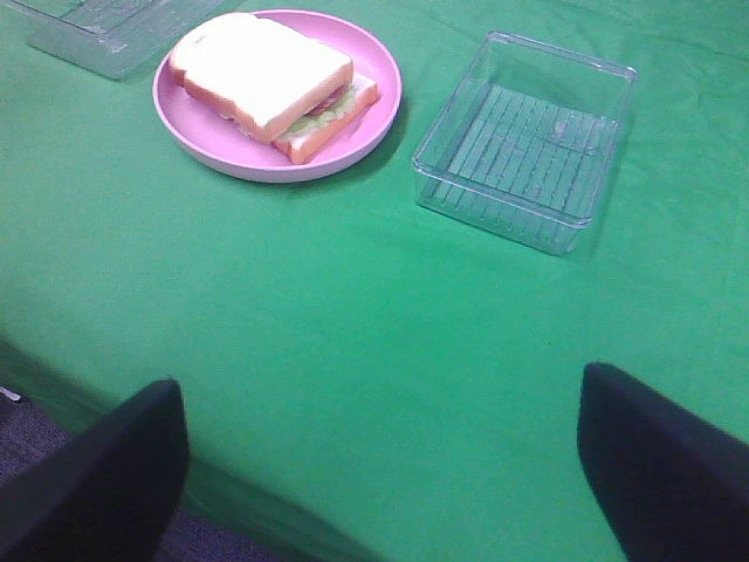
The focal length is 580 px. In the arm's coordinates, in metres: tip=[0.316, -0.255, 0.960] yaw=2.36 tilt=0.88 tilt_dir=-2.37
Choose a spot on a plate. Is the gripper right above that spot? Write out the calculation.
Plate: at (206, 135)
Spot straight below the gripper: (350, 527)
Offset right in the picture ≈ -0.123 m
Offset up in the picture ≈ 0.297 m
Picture right, in the arm's axes = (cos(yaw), sin(yaw)) = (cos(2.36), sin(2.36)) = (-0.710, 0.704)
Picture up, in the arm's axes = (-sin(yaw), cos(yaw)) = (-0.704, -0.710)
Move = offset right * picture right + offset up * picture up = -0.123 * (-0.710, 0.704) + 0.297 * (-0.704, -0.710) = (-0.122, -0.297) m
New position = tip + move = (0.316, -0.255) + (-0.122, -0.297) = (0.194, -0.552) m
Distance to move = sqrt((-0.122)^2 + (-0.297)^2) = 0.321 m
Lined up (within 0.02 m)? 0.321 >= 0.02, so no
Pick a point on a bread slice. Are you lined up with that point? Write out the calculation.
Bread slice: at (263, 75)
Spot straight below the gripper: (350, 527)
Offset right in the picture ≈ -0.078 m
Offset up in the picture ≈ 0.344 m
Picture right, in the arm's axes = (cos(yaw), sin(yaw)) = (cos(2.36), sin(2.36)) = (-0.710, 0.704)
Picture up, in the arm's axes = (-sin(yaw), cos(yaw)) = (-0.704, -0.710)
Move = offset right * picture right + offset up * picture up = -0.078 * (-0.710, 0.704) + 0.344 * (-0.704, -0.710) = (-0.187, -0.299) m
New position = tip + move = (0.316, -0.255) + (-0.187, -0.299) = (0.129, -0.554) m
Distance to move = sqrt((-0.187)^2 + (-0.299)^2) = 0.353 m
Lined up (within 0.02 m)? 0.353 >= 0.02, so no
